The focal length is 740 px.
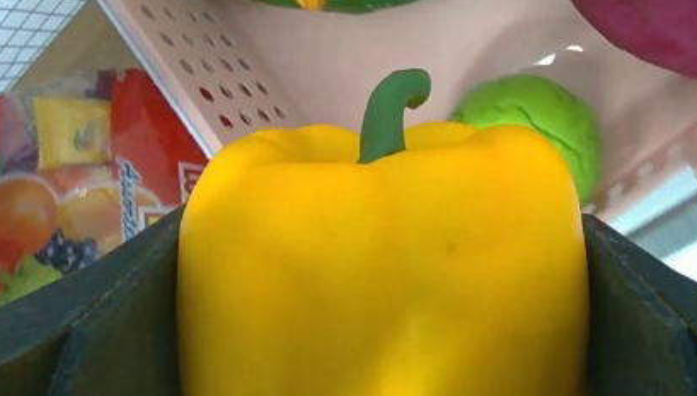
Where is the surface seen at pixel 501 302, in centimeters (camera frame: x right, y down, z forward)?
(2.1, 1.4, 10.2)

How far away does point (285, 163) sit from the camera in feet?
0.391

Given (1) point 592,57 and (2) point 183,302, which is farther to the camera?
(1) point 592,57

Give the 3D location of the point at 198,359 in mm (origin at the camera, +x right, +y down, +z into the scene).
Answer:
(-22, 24, 114)

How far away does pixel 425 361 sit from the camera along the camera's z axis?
10.0 cm

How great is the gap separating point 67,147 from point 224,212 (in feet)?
0.779

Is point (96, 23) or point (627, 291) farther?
point (96, 23)

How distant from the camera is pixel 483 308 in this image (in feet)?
0.333

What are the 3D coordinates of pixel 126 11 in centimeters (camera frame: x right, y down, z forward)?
(-9.2, -7.8, 31.0)

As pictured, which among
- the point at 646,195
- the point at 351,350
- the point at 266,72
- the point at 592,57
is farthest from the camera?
the point at 266,72

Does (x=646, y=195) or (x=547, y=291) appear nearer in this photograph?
(x=547, y=291)

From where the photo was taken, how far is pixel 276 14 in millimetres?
367

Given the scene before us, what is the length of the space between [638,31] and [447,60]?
0.095 meters

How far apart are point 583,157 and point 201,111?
0.153 meters

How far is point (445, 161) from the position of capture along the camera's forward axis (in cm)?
11.2

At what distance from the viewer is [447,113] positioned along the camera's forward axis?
13.52 inches

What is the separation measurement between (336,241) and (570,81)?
9.67 inches

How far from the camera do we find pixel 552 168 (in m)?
0.116

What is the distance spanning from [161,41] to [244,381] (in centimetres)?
23.7

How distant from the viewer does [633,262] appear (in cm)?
11.0

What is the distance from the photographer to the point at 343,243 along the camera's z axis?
0.336 ft

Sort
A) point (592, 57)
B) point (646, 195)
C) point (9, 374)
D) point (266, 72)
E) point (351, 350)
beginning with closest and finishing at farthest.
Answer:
point (9, 374), point (351, 350), point (646, 195), point (592, 57), point (266, 72)
